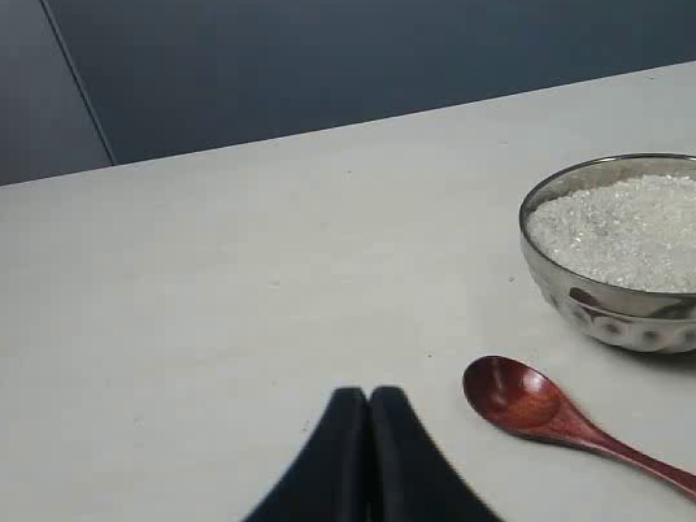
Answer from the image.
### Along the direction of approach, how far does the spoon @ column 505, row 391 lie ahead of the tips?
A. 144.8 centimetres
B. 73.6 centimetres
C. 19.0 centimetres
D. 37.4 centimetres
C. 19.0 centimetres

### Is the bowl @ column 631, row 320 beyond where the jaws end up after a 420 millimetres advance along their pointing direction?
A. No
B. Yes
A. No

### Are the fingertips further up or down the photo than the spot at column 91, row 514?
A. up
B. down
A. up

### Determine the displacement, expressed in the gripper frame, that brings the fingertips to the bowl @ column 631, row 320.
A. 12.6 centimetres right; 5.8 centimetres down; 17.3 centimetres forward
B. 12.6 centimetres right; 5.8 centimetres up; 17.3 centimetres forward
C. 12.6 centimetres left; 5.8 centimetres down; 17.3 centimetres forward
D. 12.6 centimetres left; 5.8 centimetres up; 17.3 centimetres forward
A. 12.6 centimetres right; 5.8 centimetres down; 17.3 centimetres forward

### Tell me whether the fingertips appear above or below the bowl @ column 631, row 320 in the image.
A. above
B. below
B. below

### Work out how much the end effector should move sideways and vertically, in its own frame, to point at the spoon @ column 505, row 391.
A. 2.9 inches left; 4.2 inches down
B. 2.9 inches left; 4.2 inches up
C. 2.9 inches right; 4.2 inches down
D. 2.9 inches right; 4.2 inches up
C. 2.9 inches right; 4.2 inches down

